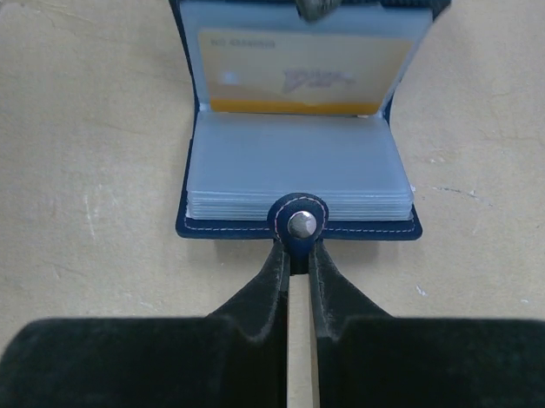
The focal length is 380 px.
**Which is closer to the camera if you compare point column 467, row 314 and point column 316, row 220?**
point column 316, row 220

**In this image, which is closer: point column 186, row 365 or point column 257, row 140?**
point column 186, row 365

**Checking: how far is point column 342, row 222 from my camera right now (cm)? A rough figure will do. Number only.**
15

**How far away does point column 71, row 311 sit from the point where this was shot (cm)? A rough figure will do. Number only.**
18

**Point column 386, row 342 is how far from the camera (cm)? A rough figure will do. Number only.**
3

